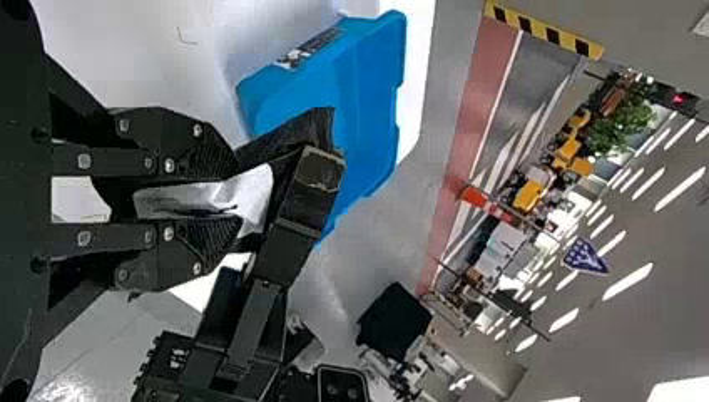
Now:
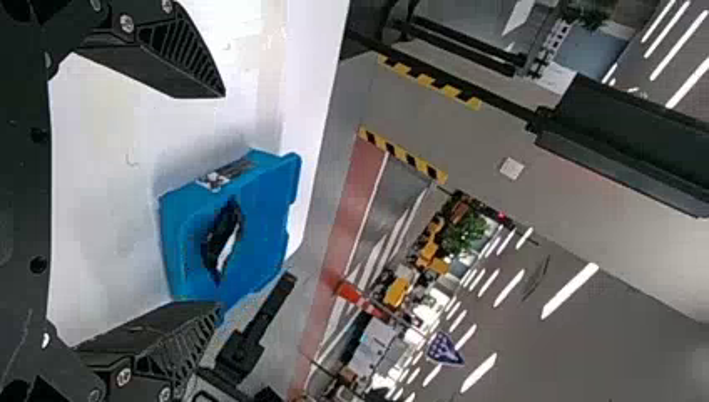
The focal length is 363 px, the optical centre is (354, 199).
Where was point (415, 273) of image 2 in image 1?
[551, 176]
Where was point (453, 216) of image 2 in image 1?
[604, 107]
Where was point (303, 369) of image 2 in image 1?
[430, 268]
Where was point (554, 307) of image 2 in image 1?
out of view
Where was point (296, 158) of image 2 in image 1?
[400, 17]
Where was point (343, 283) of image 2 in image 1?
[468, 188]
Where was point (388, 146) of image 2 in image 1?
[522, 21]
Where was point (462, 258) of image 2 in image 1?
[612, 157]
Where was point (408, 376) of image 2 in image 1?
[539, 279]
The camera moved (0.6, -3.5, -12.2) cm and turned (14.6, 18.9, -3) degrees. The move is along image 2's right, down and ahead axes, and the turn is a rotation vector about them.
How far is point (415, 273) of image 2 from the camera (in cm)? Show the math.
Match in image 1: (551, 176)
Lens distortion: small
Corrected for the turn = (551, 176) rotated by (-14.6, -18.9, 3) degrees = (416, 274)
Shift in x = 416 - 415 = 1 px, too small to triangulate
Depth ≈ 941.4 cm
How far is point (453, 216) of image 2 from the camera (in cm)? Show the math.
Match in image 1: (604, 107)
Lens distortion: small
Corrected for the turn = (604, 107) rotated by (-14.6, -18.9, 3) degrees = (453, 216)
Shift in x = 453 - 453 = 0 px, too small to triangulate
Depth ≈ 1019.0 cm
